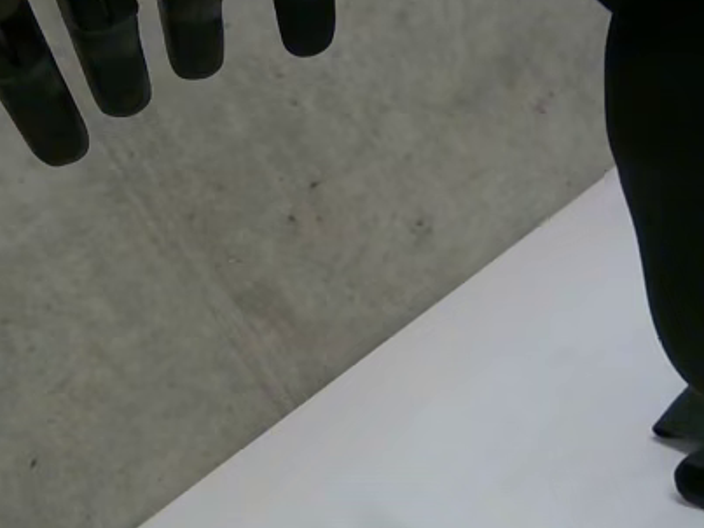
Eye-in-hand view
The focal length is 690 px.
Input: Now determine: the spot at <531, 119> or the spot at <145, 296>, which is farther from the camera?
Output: The spot at <531, 119>.
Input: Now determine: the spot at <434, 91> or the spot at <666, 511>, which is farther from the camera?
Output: The spot at <434, 91>.
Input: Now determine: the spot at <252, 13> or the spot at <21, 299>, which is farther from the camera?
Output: The spot at <252, 13>.
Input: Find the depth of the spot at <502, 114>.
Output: 75.1 centimeters.
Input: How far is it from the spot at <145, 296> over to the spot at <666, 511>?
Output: 45.3 centimeters.
